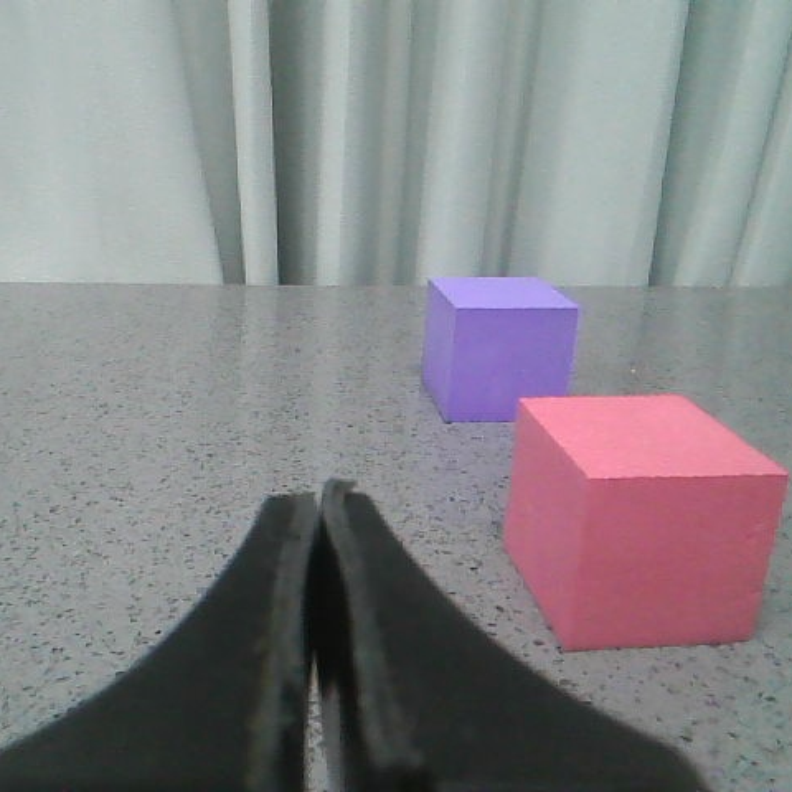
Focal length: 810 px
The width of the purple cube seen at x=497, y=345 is 3.1 inches.
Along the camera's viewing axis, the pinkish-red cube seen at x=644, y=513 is 9.2 inches out.
